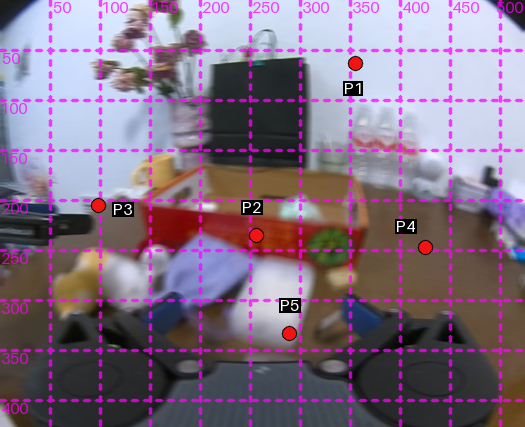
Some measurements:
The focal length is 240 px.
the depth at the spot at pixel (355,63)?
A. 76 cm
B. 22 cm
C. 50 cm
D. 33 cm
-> C. 50 cm
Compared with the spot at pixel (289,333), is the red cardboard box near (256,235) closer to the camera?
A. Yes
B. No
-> B. No
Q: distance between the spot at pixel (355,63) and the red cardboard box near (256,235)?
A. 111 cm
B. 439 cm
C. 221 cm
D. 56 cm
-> D. 56 cm
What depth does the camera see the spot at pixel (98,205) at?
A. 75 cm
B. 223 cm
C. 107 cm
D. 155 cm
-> C. 107 cm
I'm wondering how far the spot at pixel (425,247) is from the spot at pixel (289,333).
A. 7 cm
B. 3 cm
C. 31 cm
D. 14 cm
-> C. 31 cm
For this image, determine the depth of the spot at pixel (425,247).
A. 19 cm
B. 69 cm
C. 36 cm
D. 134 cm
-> C. 36 cm
